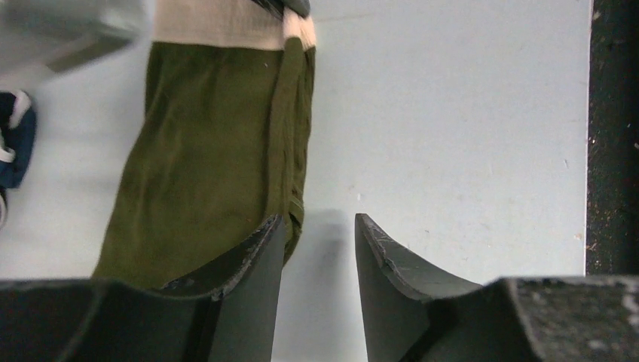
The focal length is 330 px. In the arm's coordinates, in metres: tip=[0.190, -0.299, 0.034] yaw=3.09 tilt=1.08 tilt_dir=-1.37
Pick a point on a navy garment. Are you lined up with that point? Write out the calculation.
Navy garment: at (19, 120)
Where the gripper would land if it went straight down: (338, 223)
Offset right in the image ≈ -0.303 m
Offset up in the image ≈ 0.098 m
Image right, in the arm's axes = (cos(yaw), sin(yaw)) = (cos(3.09), sin(3.09)) = (-0.999, 0.052)
Image up, in the arm's axes = (-sin(yaw), cos(yaw)) = (-0.052, -0.999)
Move = offset right × image right + offset up × image up = -0.303 × (-0.999, 0.052) + 0.098 × (-0.052, -0.999) = (0.298, -0.114) m
Target = tip + move = (0.190, -0.299) + (0.298, -0.114) = (0.488, -0.413) m
Length of the move = √(0.298² + (-0.114)²) = 0.319 m
Lined up (within 0.02 m)? 0.319 ≥ 0.02, so no
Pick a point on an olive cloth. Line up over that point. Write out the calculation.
Olive cloth: at (214, 175)
Where the gripper would land if it went straight down: (338, 223)
Offset right in the image ≈ -0.076 m
Offset up in the image ≈ 0.030 m
Image right, in the arm's axes = (cos(yaw), sin(yaw)) = (cos(3.09), sin(3.09)) = (-0.999, 0.052)
Image up, in the arm's axes = (-sin(yaw), cos(yaw)) = (-0.052, -0.999)
Move = offset right × image right + offset up × image up = -0.076 × (-0.999, 0.052) + 0.030 × (-0.052, -0.999) = (0.074, -0.034) m
Target = tip + move = (0.190, -0.299) + (0.074, -0.034) = (0.264, -0.333) m
Length of the move = √(0.074² + (-0.034)²) = 0.081 m
Lined up to begin with (within 0.02 m)? 0.081 ≥ 0.02, so no
